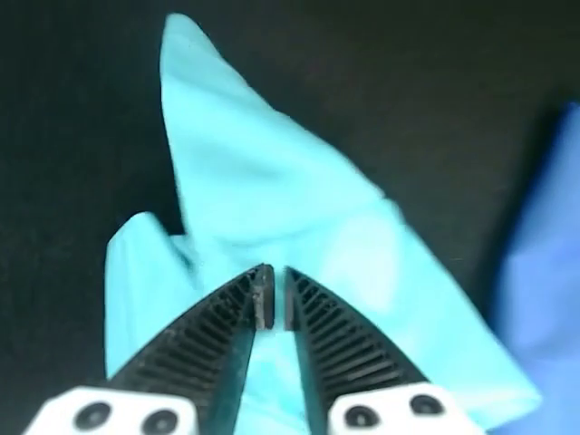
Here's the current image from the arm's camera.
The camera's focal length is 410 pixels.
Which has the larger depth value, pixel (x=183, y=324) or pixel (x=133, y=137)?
Pixel (x=133, y=137)
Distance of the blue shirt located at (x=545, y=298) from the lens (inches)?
~7.2in
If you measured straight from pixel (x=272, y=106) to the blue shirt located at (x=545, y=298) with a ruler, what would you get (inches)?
~5.9in
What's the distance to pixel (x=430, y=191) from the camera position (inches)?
~8.0in
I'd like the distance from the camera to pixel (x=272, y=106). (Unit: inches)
~7.7in
